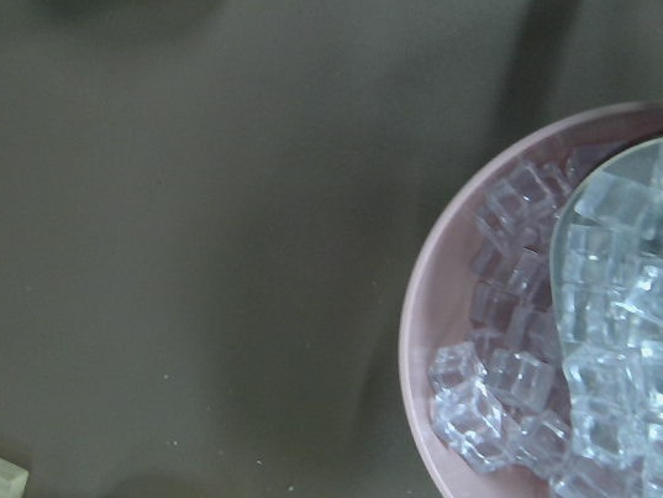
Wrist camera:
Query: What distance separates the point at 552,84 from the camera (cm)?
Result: Maybe 32.4 cm.
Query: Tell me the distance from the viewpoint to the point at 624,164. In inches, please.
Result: Estimated at 8.9 in.
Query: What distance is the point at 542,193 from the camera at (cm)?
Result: Depth: 25.9 cm.
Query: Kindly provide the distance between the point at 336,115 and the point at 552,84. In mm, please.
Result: ~124 mm
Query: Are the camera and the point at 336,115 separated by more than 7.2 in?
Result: Yes.
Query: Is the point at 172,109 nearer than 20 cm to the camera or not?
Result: No.
